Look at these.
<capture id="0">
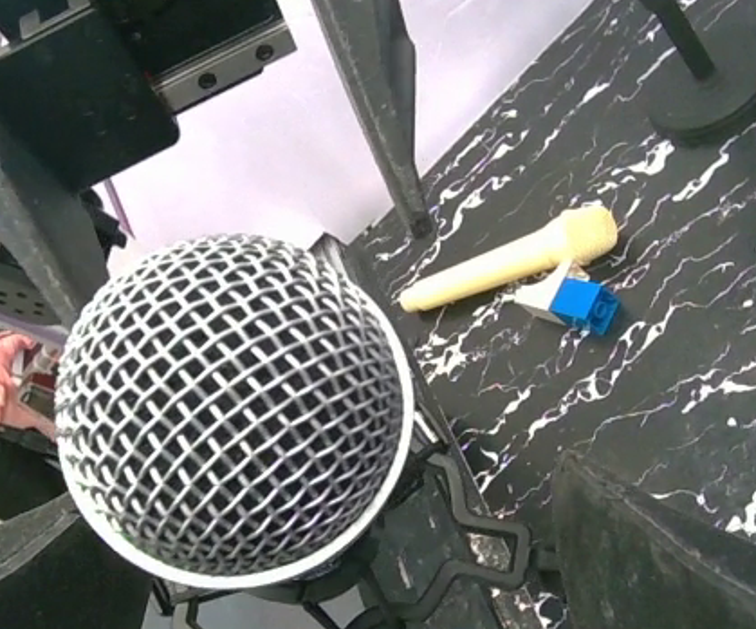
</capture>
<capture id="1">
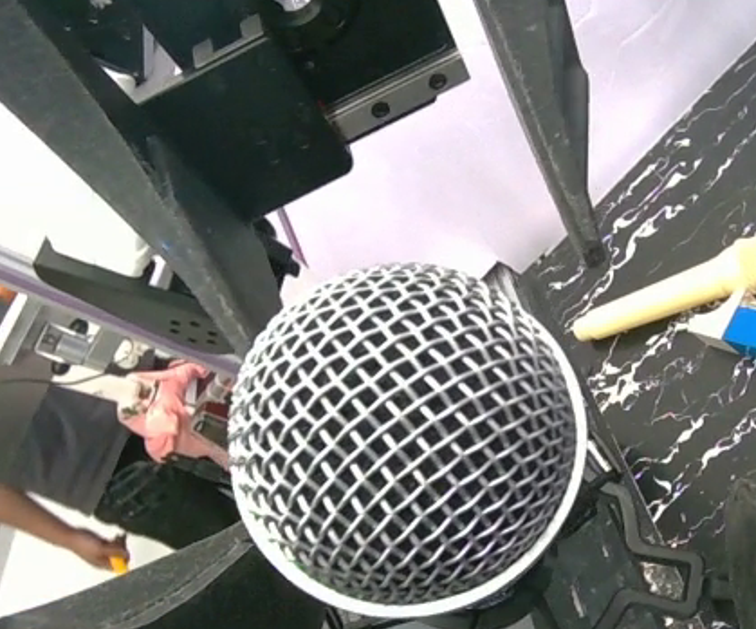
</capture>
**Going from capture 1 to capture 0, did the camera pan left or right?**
right

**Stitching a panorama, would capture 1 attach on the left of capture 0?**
yes

